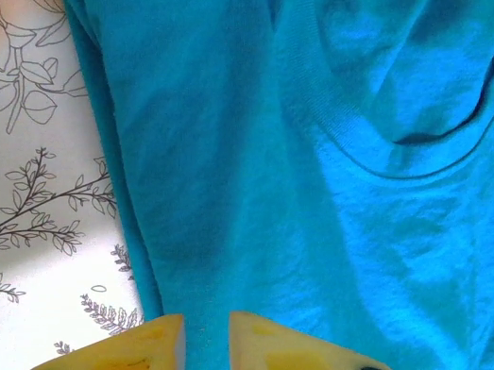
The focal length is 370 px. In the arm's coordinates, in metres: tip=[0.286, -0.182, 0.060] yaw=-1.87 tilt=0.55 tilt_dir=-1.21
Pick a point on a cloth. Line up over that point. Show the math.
Cloth: at (305, 113)
Going straight down, the gripper lands at: (168, 293)
Error right in the picture: about 0.052 m
Error up in the picture: about 0.058 m
Picture right, in the arm's axes = (cos(yaw), sin(yaw)) = (cos(-1.87), sin(-1.87)) = (-0.295, -0.956)
Picture up, in the arm's axes = (-sin(yaw), cos(yaw)) = (0.956, -0.295)
Move = error right * picture right + error up * picture up = 0.052 * (-0.295, -0.956) + 0.058 * (0.956, -0.295) = (0.040, -0.067) m
New position = tip + move = (0.286, -0.182) + (0.040, -0.067) = (0.326, -0.249) m
Length of the move = sqrt(0.040^2 + (-0.067)^2) = 0.078 m
Lined up before moving (within 0.02 m)? 0.078 >= 0.02, so no
